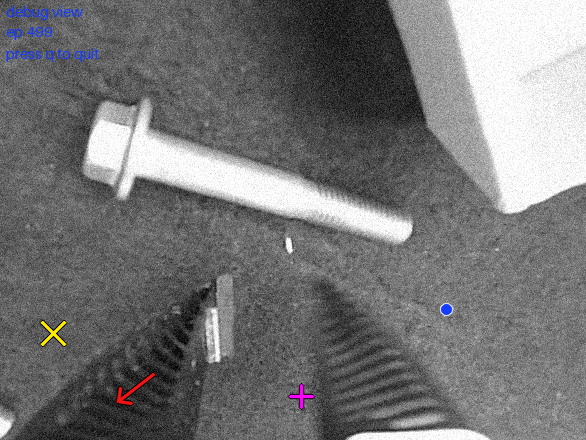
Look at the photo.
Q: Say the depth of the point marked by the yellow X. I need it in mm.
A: 148mm
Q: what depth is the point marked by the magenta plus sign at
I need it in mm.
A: 163mm
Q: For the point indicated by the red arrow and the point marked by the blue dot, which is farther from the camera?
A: The point marked by the blue dot
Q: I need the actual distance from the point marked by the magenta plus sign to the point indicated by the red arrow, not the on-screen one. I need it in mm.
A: 85mm
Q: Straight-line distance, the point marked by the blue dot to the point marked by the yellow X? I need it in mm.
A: 115mm
